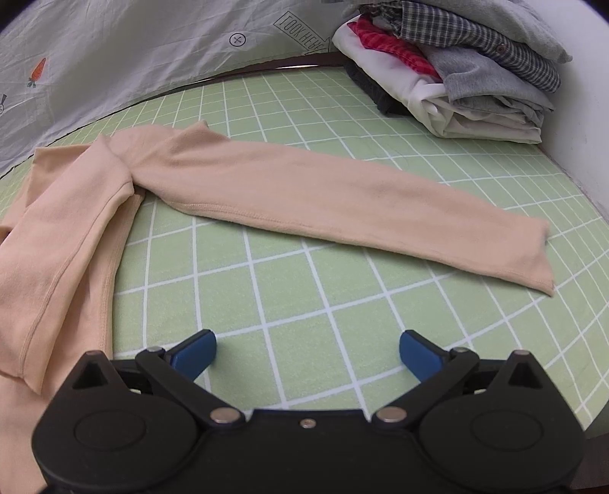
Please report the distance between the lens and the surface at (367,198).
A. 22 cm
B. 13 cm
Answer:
A. 22 cm
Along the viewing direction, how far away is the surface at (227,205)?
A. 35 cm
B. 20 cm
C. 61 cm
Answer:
B. 20 cm
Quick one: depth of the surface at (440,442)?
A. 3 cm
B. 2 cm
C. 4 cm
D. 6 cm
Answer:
C. 4 cm
